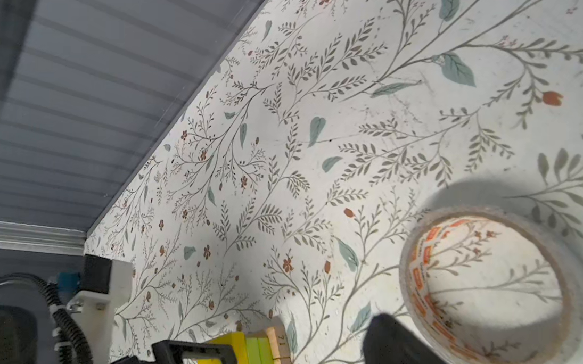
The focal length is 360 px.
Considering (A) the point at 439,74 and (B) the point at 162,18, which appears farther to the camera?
(B) the point at 162,18

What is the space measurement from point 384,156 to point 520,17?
4.99 inches

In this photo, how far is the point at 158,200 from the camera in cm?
60.5

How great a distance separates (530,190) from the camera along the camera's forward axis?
27.2 cm

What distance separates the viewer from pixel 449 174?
302 mm

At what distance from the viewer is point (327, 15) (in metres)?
0.40

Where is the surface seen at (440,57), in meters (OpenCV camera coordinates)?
(0.112, -0.095, 0.316)

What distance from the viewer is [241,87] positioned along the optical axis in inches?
19.30

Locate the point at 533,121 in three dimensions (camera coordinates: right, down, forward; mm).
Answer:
(145, -39, 274)

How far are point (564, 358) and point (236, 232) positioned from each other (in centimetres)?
29.4

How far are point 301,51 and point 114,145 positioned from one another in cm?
44.5

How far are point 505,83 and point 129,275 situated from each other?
1.044 ft

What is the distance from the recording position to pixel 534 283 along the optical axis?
0.27m

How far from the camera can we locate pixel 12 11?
0.38m

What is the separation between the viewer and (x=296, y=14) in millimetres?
433

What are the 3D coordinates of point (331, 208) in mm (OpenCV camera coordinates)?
(32, 21, 365)

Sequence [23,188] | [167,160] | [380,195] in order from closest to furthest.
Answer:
1. [380,195]
2. [167,160]
3. [23,188]

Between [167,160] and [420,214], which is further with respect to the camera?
[167,160]

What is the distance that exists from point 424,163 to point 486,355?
0.12 m

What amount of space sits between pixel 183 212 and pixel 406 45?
0.37 m

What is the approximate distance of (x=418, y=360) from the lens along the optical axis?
9.2 cm

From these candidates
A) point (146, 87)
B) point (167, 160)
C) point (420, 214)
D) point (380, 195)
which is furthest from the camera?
point (167, 160)

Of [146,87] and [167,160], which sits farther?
[167,160]
